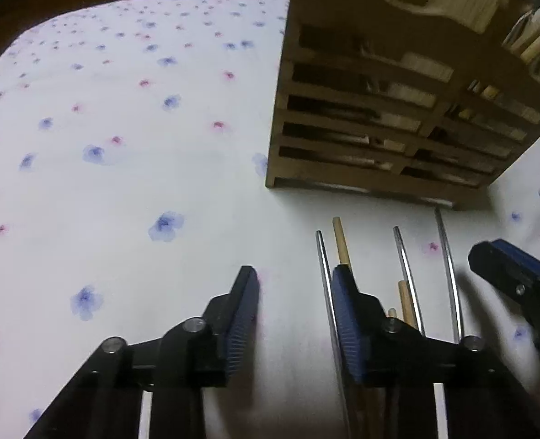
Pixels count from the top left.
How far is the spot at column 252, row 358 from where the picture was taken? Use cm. 11.7
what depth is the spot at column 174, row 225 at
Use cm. 14.2
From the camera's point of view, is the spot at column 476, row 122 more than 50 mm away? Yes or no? Yes
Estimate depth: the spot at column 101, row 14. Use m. 0.256
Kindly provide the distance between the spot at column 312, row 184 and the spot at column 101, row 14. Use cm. 37.5
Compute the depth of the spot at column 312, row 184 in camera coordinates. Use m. 0.163
